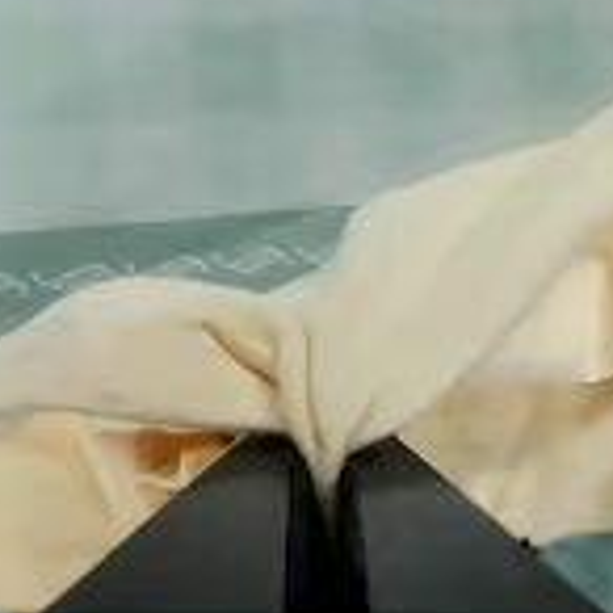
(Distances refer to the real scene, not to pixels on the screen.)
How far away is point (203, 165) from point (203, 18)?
60mm

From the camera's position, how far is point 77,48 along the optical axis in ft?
1.249

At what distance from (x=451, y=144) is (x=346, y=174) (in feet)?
0.176

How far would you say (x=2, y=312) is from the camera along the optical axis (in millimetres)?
360

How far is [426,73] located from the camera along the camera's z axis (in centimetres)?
43.8

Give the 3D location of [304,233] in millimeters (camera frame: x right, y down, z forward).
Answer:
(-1, -30, 407)

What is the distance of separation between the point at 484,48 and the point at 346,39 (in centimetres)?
6.9

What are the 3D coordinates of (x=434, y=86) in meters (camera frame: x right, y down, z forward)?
(0.056, -0.097, 0.439)

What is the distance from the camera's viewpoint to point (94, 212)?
37.6cm

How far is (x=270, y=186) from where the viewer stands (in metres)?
0.404

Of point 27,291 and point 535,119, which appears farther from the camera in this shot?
point 535,119

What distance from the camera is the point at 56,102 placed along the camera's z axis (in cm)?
37.5

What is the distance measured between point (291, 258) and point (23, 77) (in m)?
0.122

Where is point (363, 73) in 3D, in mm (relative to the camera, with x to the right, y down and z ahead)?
(24, -99, 426)

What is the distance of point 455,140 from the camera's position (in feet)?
1.445

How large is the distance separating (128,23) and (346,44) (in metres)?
0.093

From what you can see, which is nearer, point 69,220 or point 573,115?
point 69,220

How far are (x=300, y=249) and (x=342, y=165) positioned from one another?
4.1 centimetres

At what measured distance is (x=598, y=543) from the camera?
44.8cm

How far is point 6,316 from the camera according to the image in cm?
36.0
